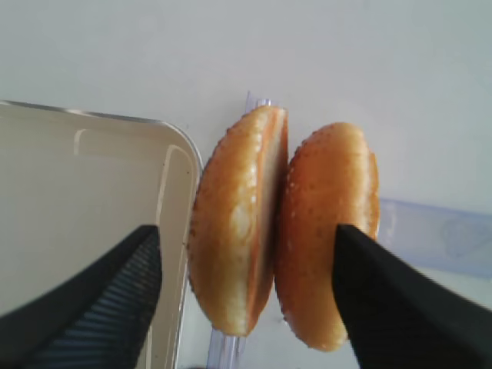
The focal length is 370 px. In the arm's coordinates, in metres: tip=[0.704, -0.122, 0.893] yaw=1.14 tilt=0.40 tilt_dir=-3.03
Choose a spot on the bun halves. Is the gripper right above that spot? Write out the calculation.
Bun halves: pixel (284, 230)
Where the gripper would land: (248, 247)
Error right in the picture ≈ 0.011 m
Error up in the picture ≈ 0.003 m
Picture right, in the arm's axes = (cos(yaw), sin(yaw)) = (cos(1.14), sin(1.14)) = (0.418, 0.909)
Picture up, in the arm's axes = (-sin(yaw), cos(yaw)) = (-0.909, 0.418)
Move = error right * picture right + error up * picture up = 0.011 * (0.418, 0.909) + 0.003 * (-0.909, 0.418) = (0.002, 0.011) m
New position = tip + move = (0.704, -0.122) + (0.002, 0.011) = (0.706, -0.111) m
Distance to move = sqrt(0.002^2 + 0.011^2) = 0.011 m
Lined up (within 0.02 m)? 0.011 < 0.02, so yes
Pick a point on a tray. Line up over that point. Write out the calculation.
Tray: pixel (84, 201)
Where the gripper would land: (248, 247)
Error right in the picture ≈ -0.124 m
Error up in the picture ≈ 0.001 m
Picture right, in the arm's axes = (cos(yaw), sin(yaw)) = (cos(1.14), sin(1.14)) = (0.418, 0.909)
Picture up, in the arm's axes = (-sin(yaw), cos(yaw)) = (-0.909, 0.418)
Move = error right * picture right + error up * picture up = -0.124 * (0.418, 0.909) + 0.001 * (-0.909, 0.418) = (-0.053, -0.112) m
New position = tip + move = (0.704, -0.122) + (-0.053, -0.112) = (0.651, -0.234) m
Distance to move = sqrt((-0.053)^2 + (-0.112)^2) = 0.124 m
Lined up already (within 0.02 m)? 0.124 >= 0.02, so no
